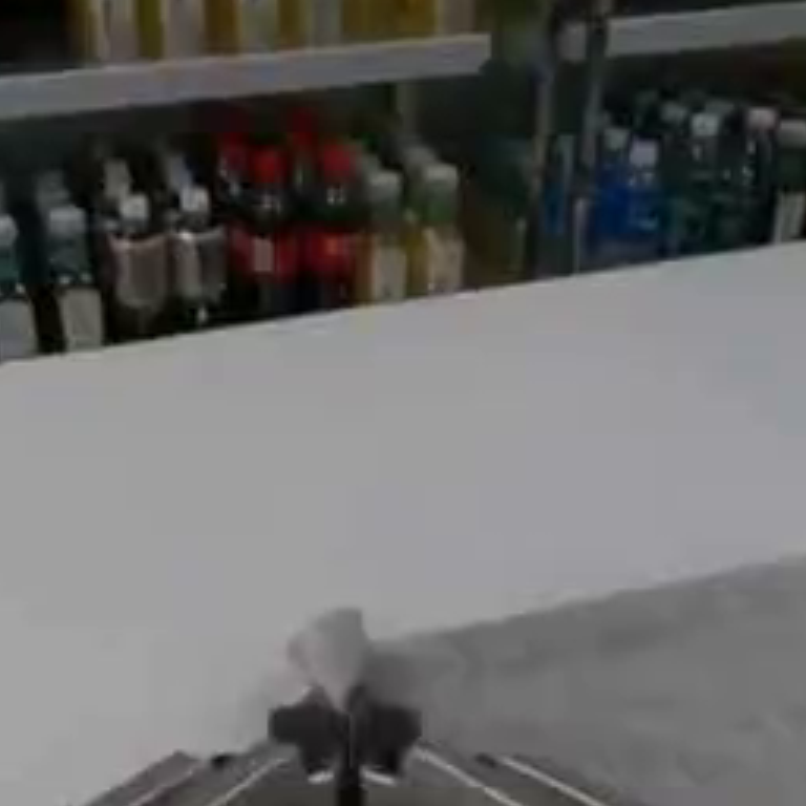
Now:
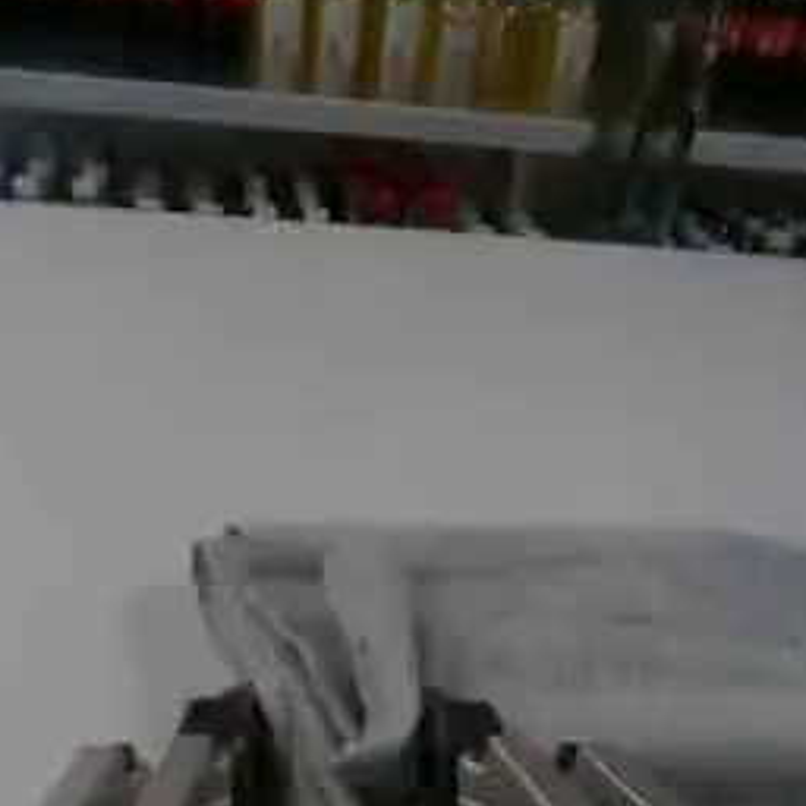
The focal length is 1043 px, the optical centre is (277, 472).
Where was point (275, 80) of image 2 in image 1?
[113, 49]
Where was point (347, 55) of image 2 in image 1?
[194, 4]
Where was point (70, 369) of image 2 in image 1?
out of view
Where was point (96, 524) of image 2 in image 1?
out of view
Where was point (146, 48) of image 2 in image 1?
out of view
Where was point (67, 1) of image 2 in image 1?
out of view
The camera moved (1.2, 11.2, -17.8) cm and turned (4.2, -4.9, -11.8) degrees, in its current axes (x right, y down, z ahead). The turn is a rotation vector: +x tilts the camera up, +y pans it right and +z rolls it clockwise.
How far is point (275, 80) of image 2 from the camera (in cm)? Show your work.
Same point in image 1: (113, 49)
Lens distortion: small
Corrected for the turn = (113, 49) rotated by (-4.2, 4.9, 11.8) degrees = (285, 123)
Disparity in y = 123 − 80 = 43 px
Pixels from centre = 123 − 472 = -349 px
Depth = (focal length × move down − pixels from centre × move ahead) ÷ disparity = (1043 × 11.2 − (-349) × (-17.8)) ÷ 43 = (11681.6 − 6212.2) ÷ 43 = 5469.4 ÷ 43 = 127.2 cm
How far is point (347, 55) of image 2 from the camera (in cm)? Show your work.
Same point in image 1: (194, 4)
Lens distortion: small
Corrected for the turn = (194, 4) rotated by (-4.2, 4.9, 11.8) degrees = (371, 95)
Disparity in y = 95 − 55 = 40 px
Pixels from centre = 95 − 472 = -377 px
Depth = (focal length × move down − pixels from centre × move ahead) ÷ disparity = (1043 × 11.2 − (-377) × (-17.8)) ÷ 40 = (11681.6 − 6710.6) ÷ 40 = 4971 ÷ 40 = 124.3 cm
